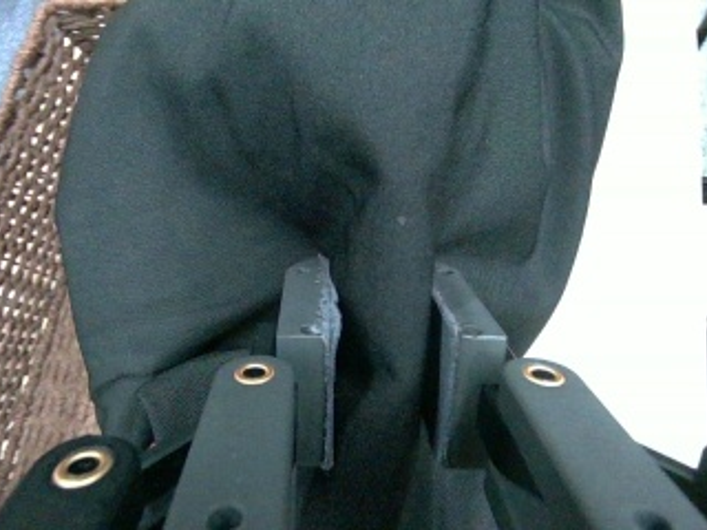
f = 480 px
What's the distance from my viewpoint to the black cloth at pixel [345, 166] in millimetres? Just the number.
83
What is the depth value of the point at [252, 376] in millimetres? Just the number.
73
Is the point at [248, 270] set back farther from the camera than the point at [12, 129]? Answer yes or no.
no
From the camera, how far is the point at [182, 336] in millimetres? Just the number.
94
